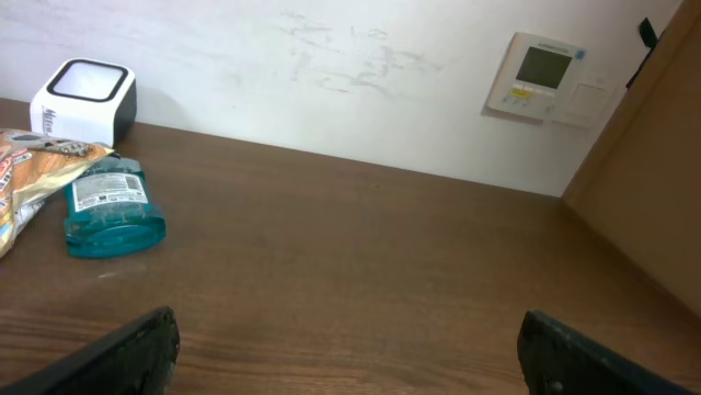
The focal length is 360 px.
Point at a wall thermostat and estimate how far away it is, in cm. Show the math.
Pixel: (539, 83)
Edge pixels: (543, 119), (562, 43)
Apparent size = sqrt((562 - 543)**2 + (119 - 43)**2) = 78 px
Actual size ~ 12.7 cm
Distance = focal length * actual size / apparent size = 360 * 12.7 / 78 = 58.6 cm
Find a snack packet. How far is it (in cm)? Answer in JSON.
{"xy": [45, 160], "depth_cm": 31.4}
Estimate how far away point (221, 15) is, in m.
0.517
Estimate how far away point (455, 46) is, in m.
0.570
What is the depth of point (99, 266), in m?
0.307
